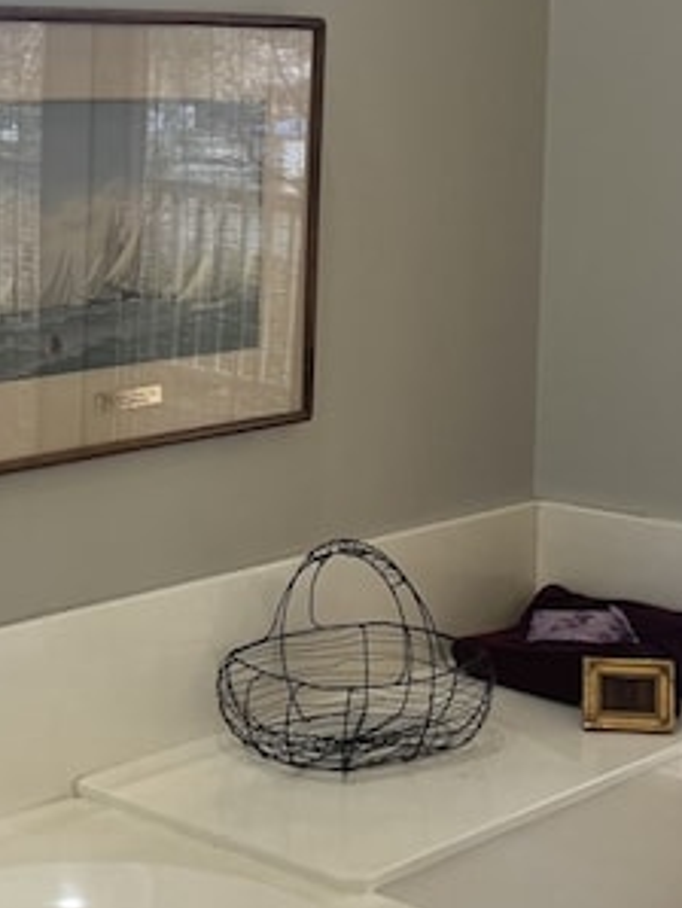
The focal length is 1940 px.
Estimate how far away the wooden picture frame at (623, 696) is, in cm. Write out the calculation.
Endpoints: (580, 695), (677, 695)
Physical span ≈ 14.0 cm
Span in pixels = 677 - 580 = 97 px
Depth = focal length * physical span / span in pixels = 1940 * 14.0 / 97 = 280.0 cm
